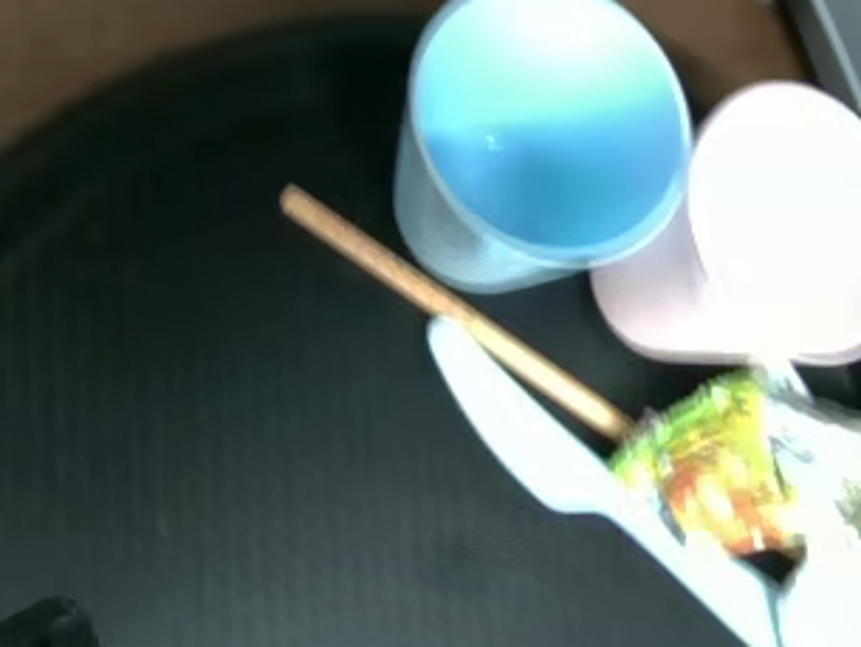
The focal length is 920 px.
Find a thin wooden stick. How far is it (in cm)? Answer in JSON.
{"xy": [306, 207], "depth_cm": 29.1}
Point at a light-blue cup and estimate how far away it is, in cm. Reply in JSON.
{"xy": [543, 162], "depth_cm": 28.5}
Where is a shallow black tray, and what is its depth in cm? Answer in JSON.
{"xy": [128, 419], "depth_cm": 26.6}
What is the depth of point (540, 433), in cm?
29.9
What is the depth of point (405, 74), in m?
0.311
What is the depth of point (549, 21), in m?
0.248
